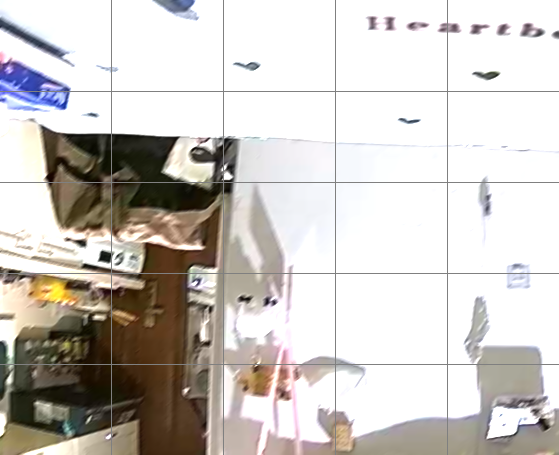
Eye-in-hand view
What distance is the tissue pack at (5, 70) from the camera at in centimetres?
56 centimeters.
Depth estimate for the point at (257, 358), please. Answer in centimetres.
146 centimeters.
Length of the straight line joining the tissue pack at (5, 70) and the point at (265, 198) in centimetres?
99 centimeters.
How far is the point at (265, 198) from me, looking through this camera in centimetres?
152 centimeters.
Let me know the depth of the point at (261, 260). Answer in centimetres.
150 centimeters.
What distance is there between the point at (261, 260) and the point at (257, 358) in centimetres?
23 centimeters.
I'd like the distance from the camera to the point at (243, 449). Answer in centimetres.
144 centimeters.
